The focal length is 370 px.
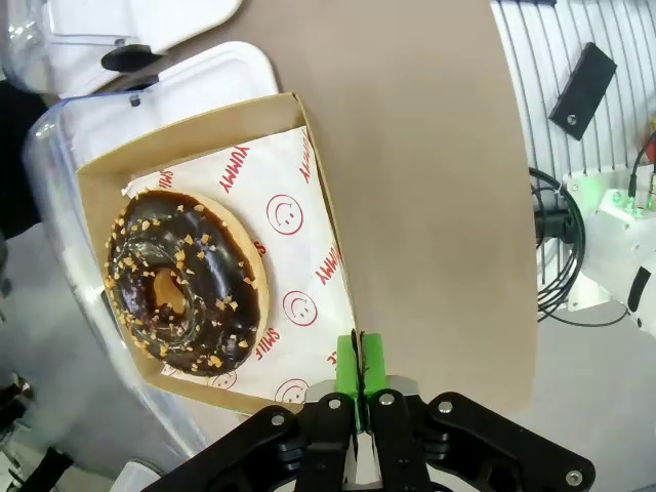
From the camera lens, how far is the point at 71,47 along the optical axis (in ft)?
1.204

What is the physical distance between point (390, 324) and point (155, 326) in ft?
1.119

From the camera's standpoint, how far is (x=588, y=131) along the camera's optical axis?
1.458 ft

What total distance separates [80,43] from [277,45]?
28.4cm

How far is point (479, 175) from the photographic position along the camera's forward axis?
1.228 feet

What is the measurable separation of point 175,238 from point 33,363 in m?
3.064

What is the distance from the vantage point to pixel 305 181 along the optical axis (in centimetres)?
15.1

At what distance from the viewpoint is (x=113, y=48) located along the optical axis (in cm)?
35.9

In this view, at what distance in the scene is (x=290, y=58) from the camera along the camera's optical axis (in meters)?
0.355

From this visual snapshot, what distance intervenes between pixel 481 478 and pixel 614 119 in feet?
1.954

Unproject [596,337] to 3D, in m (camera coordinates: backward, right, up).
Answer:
(-1.001, 0.907, -0.291)

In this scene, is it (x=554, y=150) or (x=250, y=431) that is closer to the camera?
(x=250, y=431)

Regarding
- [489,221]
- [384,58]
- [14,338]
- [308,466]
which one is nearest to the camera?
[308,466]

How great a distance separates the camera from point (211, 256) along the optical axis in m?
0.144

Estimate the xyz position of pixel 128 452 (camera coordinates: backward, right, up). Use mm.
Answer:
(-2259, -1509, -1529)

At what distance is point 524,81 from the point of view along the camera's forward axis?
444 mm

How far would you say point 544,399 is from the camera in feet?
3.911

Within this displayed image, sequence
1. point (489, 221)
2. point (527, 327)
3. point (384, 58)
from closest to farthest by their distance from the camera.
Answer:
1. point (384, 58)
2. point (489, 221)
3. point (527, 327)

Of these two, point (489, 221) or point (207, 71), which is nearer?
point (207, 71)

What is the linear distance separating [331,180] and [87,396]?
259.1 centimetres

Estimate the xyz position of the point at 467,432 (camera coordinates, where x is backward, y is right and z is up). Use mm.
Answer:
(-87, 38, -48)

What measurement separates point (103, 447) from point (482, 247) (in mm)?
3221

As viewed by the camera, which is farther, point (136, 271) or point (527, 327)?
point (527, 327)
